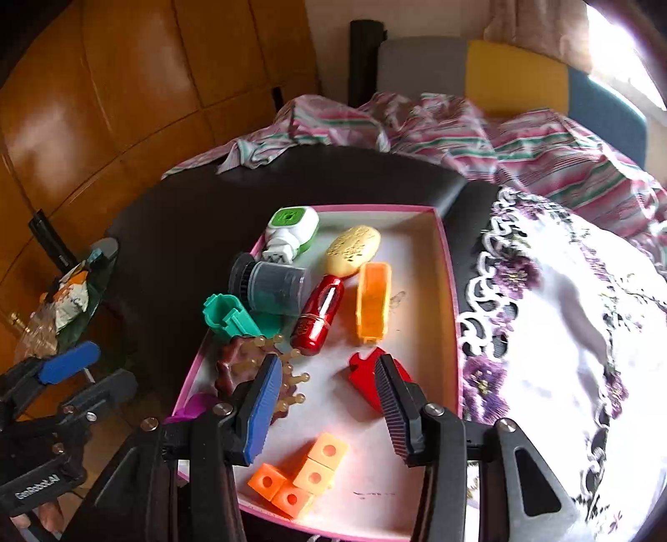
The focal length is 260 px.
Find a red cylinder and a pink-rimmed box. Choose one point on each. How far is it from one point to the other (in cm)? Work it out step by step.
Red cylinder: at (311, 328), depth ~ 19.3 cm
Pink-rimmed box: at (371, 501), depth ~ 12.3 cm
Difference across the image ~ 11.5 cm
Depth difference = 19.3 - 12.3 = 7.0 cm
Total distance = sqrt(difference across the image**2 + depth difference**2) = sqrt(11.5**2 + 7.0**2) = 13.5 cm
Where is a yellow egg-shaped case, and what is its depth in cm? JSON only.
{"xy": [357, 243], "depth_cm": 24.3}
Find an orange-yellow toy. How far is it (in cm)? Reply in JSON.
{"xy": [295, 497], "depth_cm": 11.5}
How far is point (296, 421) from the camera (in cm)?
16.8
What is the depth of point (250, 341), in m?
0.161
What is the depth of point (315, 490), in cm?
11.8
